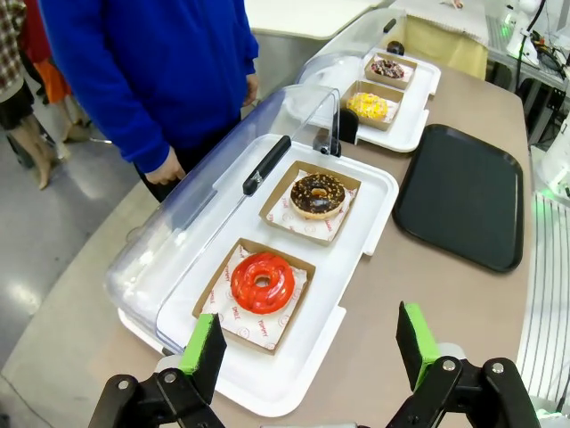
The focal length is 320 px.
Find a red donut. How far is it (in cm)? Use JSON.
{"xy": [262, 300], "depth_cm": 43.0}
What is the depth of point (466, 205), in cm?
55.7
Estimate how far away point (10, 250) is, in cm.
171.0
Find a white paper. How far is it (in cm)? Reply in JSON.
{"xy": [264, 330], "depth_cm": 43.7}
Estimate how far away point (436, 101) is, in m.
0.77
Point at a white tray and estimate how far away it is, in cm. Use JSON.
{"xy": [403, 137], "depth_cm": 66.6}
